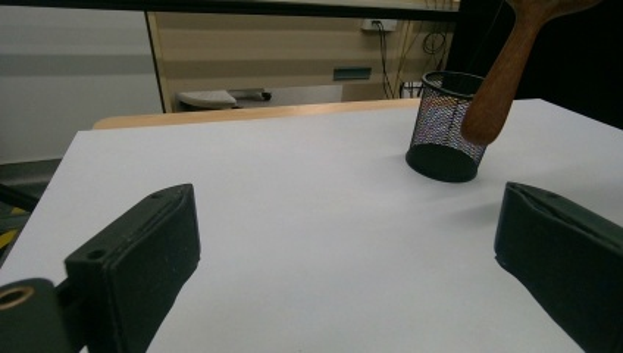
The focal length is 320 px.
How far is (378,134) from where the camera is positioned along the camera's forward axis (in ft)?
1.458

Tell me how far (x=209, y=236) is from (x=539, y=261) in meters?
0.227

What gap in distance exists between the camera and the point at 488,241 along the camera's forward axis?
27.3 centimetres

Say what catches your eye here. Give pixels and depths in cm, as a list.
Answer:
- handle (498, 81): 24.6 cm
- cup (444, 125): 32.6 cm

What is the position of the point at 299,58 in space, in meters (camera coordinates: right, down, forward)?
(-0.061, -0.555, 1.491)

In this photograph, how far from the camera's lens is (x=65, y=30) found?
109.7cm

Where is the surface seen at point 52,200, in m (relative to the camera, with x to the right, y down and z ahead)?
(-0.229, 0.021, 0.278)

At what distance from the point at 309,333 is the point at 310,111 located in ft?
1.365

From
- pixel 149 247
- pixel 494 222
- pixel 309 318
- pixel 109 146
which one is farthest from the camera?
pixel 109 146

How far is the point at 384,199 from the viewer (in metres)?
0.315

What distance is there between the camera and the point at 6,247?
1037mm

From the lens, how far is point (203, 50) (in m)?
1.330

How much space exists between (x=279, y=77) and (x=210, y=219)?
1.347 meters

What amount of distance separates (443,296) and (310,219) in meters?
0.119

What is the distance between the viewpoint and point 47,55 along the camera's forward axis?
3.655 feet

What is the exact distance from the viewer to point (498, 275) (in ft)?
0.791

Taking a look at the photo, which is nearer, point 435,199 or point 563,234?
point 563,234

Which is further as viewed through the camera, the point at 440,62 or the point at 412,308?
the point at 440,62
